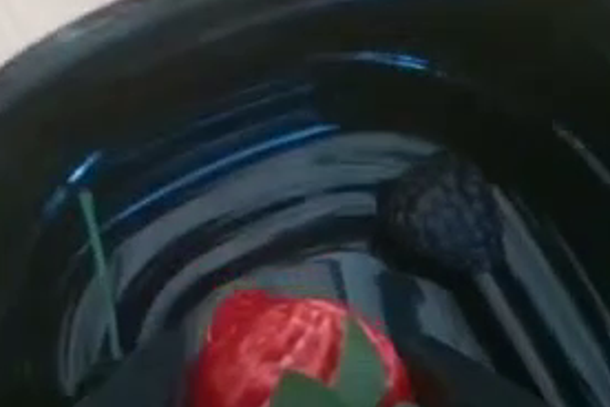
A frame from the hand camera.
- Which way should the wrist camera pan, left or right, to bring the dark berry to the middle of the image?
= right
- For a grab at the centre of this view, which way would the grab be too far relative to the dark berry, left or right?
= left
